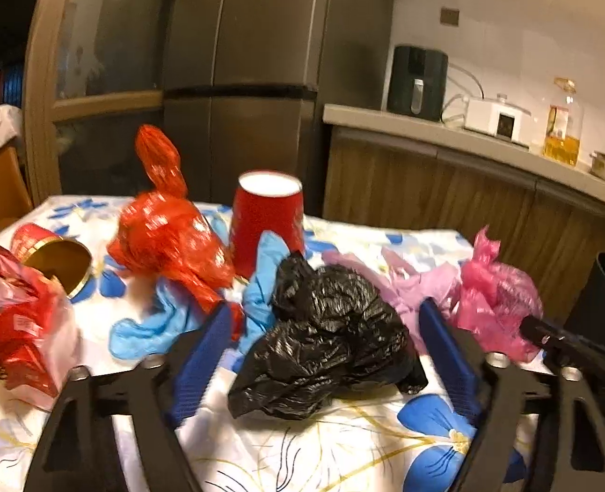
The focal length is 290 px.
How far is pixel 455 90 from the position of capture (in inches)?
38.50

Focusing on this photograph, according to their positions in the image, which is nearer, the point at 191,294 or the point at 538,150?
the point at 191,294

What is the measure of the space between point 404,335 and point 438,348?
3.9cm

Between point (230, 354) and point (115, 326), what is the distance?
87mm

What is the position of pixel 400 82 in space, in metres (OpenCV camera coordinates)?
(0.351, -0.600, 0.878)

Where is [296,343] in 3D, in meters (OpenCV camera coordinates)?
(-0.003, 0.044, 0.124)

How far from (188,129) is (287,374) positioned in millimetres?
1035

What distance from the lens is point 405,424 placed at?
0.430ft

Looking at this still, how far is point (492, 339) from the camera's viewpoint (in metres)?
0.15

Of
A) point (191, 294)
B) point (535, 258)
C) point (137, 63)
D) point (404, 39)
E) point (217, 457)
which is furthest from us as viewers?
point (404, 39)

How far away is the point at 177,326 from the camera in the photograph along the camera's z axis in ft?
0.55

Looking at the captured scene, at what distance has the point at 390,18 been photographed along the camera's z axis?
37.19 inches

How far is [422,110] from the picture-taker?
2.870 feet

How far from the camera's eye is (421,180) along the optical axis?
720mm

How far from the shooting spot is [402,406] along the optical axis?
0.14 meters

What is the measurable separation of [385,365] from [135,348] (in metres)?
0.15

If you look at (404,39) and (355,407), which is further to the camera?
(404,39)

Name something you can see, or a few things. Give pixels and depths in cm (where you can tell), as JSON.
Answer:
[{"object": "crumpled black plastic bag", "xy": [329, 344], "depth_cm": 12.4}, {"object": "red plastic bag", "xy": [165, 236], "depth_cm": 16.8}, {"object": "blue glove", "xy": [174, 316], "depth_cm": 17.0}, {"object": "fridge", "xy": [244, 72], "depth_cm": 72.3}, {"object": "lilac glove", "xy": [399, 283]}, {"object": "red-and-white wrapper", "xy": [20, 335]}]
